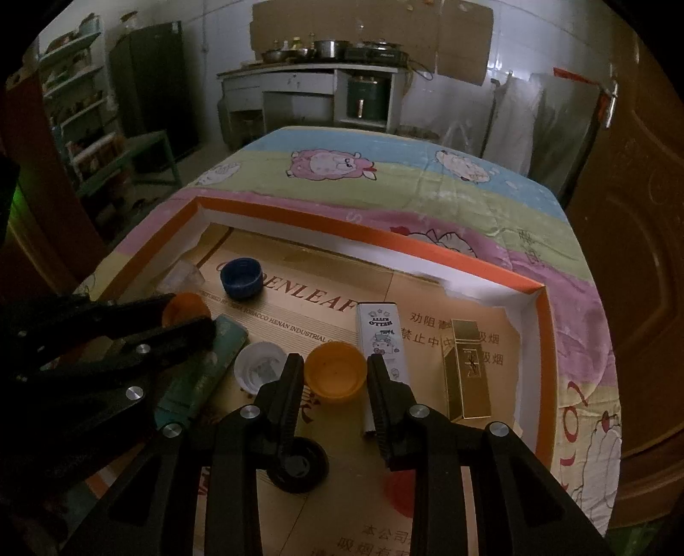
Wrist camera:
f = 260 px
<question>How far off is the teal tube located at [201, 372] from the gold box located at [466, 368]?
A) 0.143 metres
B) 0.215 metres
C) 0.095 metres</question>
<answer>A) 0.143 metres</answer>
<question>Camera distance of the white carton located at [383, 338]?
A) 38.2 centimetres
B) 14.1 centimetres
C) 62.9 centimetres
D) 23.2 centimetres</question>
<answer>B) 14.1 centimetres</answer>
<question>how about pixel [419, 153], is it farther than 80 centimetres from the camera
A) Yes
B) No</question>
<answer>B) No</answer>
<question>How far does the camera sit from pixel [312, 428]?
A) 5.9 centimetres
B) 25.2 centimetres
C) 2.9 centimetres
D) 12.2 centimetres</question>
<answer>D) 12.2 centimetres</answer>
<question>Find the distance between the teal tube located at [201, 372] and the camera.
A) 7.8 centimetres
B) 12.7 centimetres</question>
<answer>B) 12.7 centimetres</answer>
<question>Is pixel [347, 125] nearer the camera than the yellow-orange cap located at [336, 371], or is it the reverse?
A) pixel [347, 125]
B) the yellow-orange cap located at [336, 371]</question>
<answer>B) the yellow-orange cap located at [336, 371]</answer>
